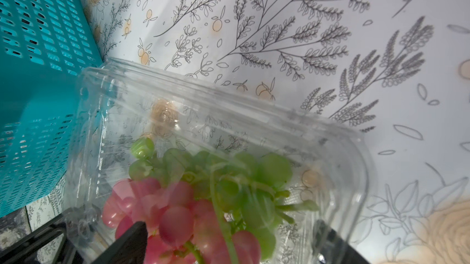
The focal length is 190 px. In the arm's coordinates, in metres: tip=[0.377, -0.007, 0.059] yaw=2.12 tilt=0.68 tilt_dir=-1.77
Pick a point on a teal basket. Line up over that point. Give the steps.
Teal basket: pixel (29, 45)
Spot straight below the gripper: (261, 198)
Offset right in the picture ~ -0.177 m
Offset up in the picture ~ 0.112 m
Picture right, in the arm's axes = (cos(yaw), sin(yaw)) = (cos(2.12), sin(2.12)) = (-0.522, 0.853)
Picture up, in the arm's axes = (-sin(yaw), cos(yaw)) = (-0.853, -0.522)
Move = offset right * picture right + offset up * picture up = -0.177 * (-0.522, 0.853) + 0.112 * (-0.853, -0.522) = (-0.003, -0.209) m
New position = tip + move = (0.377, -0.007) + (-0.003, -0.209) = (0.374, -0.216) m
Distance to move = sqrt((-0.003)**2 + (-0.209)**2) = 0.209 m
Lined up before moving (within 0.02 m)? 0.209 >= 0.02, so no
